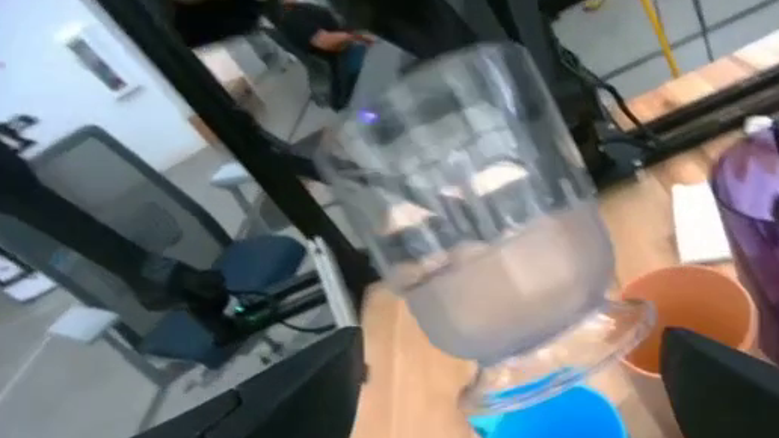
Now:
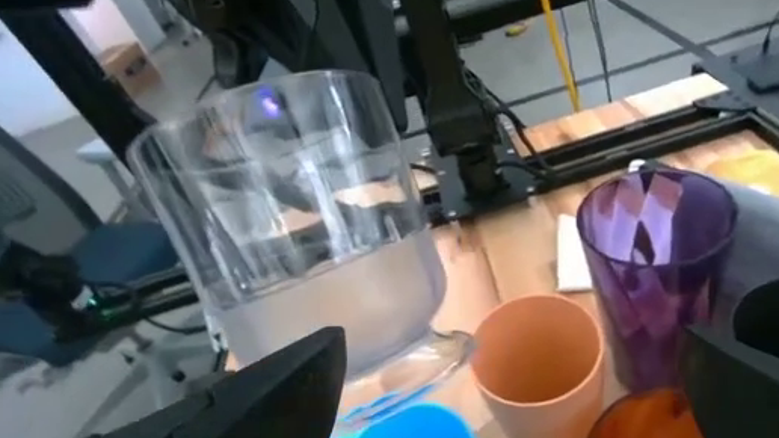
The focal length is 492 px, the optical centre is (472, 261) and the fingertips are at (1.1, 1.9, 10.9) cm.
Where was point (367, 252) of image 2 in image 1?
[545, 218]
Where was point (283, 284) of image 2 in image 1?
[465, 258]
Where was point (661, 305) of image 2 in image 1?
out of view
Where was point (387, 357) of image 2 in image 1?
[564, 327]
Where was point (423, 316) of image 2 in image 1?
[599, 283]
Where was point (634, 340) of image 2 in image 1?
out of view
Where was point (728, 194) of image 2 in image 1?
out of view
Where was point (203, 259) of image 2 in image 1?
[390, 245]
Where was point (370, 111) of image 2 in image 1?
[526, 78]
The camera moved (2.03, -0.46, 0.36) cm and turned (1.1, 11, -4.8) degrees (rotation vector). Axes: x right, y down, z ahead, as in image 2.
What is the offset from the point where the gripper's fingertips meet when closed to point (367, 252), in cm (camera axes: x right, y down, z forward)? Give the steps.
In image 1: (545, 218)
Lens distortion: small
Corrected for the turn = (545, 218) rotated by (-1.1, -11, 4.8) degrees = (453, 230)
Parallax in x = 453 - 367 = 86 px
Pixels from centre = 453 - 472 = -19 px
Depth = (focal length * move right - pixels from centre * move ahead) / parallax = (492 * 2.03 - (-19) * 0.36) / 86 = (998.76 - (-6.84)) / 86 = 1005.6 / 86 = 11.7 cm
Right of the camera = (x - centre x) * depth / focal length = (367 - 472) * 11.7 / 492 = -2.5 cm
Down from the camera = (y - centre y) * depth / focal length = (252 - 261) * 11.7 / 492 = -0.2 cm
Offset = (right, down, depth) - fingertips = (-2.5, -0.2, 11.7) - (1.1, 1.9, 10.9) = (-3.6, -2.1, 0.8) cm
Between the fingers? maybe
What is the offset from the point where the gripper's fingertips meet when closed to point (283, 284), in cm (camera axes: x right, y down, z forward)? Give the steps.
In image 1: (465, 258)
Lens distortion: small
Corrected for the turn = (465, 258) rotated by (-1.1, -11, 4.8) degrees = (369, 263)
Parallax in x = 369 - 283 = 86 px
Pixels from centre = 369 - 472 = -103 px
Depth = (focal length * move right - pixels from centre * move ahead) / parallax = (492 * 2.03 - (-103) * 0.36) / 86 = (998.76 - (-37.08)) / 86 = 1035.84 / 86 = 12.0 cm
Right of the camera = (x - centre x) * depth / focal length = (283 - 472) * 12.0 / 492 = -4.6 cm
Down from the camera = (y - centre y) * depth / focal length = (284 - 261) * 12.0 / 492 = 0.6 cm
Offset = (right, down, depth) - fingertips = (-4.6, 0.6, 12.0) - (1.1, 1.9, 10.9) = (-5.7, -1.3, 1.1) cm
Between the fingers? no
